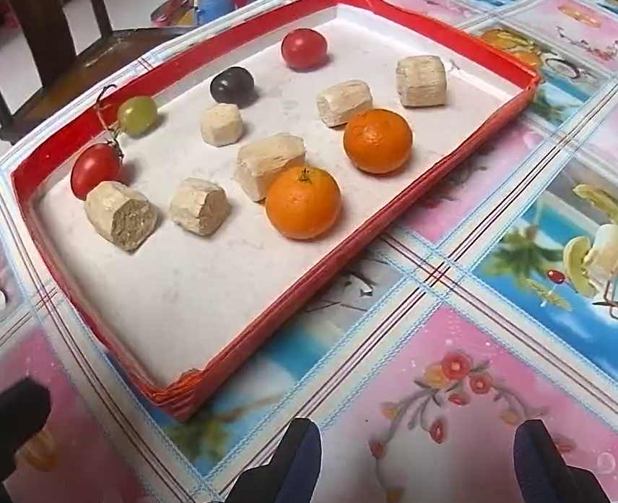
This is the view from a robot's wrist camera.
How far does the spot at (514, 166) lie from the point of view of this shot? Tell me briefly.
I'd say 9.4 inches.
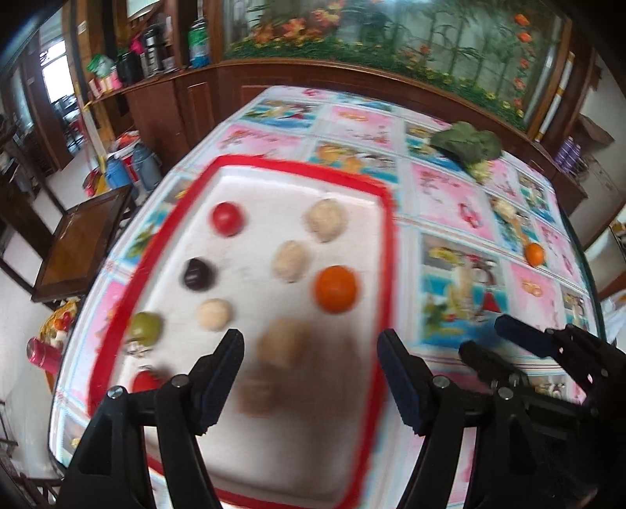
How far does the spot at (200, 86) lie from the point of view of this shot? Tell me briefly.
I'd say 35.3 inches.
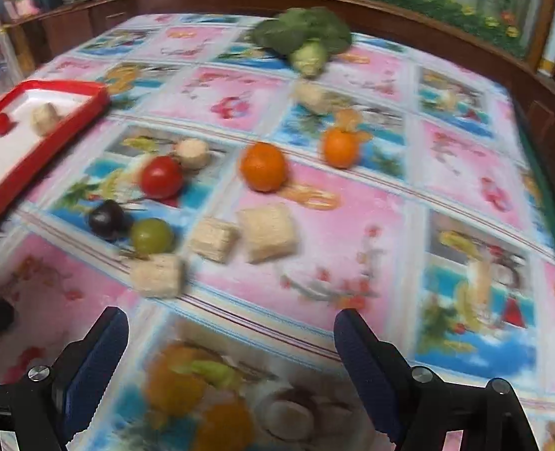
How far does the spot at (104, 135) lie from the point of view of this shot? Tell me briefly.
I'd say 10.2 inches.
